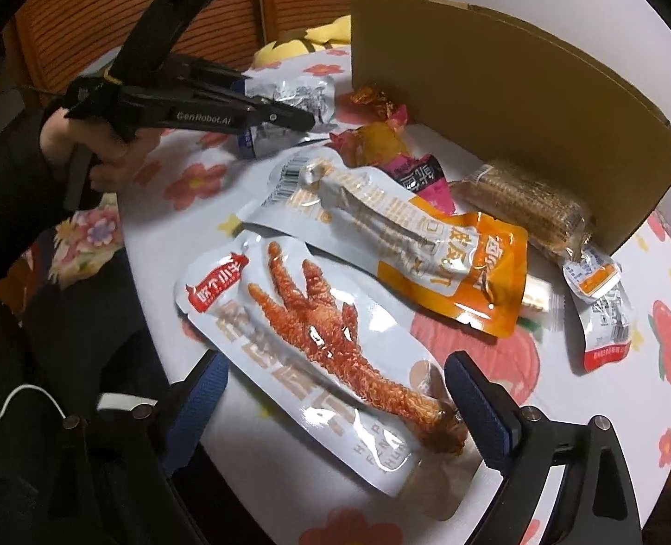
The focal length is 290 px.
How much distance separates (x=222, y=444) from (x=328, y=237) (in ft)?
0.390

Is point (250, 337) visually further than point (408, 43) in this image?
No

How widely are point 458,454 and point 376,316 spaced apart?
0.077 m

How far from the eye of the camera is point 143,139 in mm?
149

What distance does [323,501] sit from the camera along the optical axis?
9.5 cm

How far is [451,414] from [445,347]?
35 mm

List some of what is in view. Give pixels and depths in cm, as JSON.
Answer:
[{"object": "orange-and-white pouch", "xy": [417, 249], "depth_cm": 13.2}, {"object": "chicken-foot pouch", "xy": [315, 351], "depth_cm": 11.8}]

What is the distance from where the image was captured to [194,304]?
0.139m

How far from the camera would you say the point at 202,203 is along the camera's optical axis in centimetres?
18.4

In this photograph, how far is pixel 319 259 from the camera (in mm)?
150

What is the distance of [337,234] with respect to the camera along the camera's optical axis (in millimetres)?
152

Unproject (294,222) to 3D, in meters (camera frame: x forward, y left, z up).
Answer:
(0.155, 0.023, 0.027)

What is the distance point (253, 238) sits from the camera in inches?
6.24

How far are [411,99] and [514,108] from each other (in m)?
0.102

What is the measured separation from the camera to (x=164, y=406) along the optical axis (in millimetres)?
69

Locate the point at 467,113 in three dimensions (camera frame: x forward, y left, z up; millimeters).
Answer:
(184, -105, 127)

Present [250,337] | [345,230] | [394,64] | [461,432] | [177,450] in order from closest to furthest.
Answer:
[177,450], [461,432], [250,337], [345,230], [394,64]

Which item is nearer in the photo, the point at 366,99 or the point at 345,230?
the point at 345,230
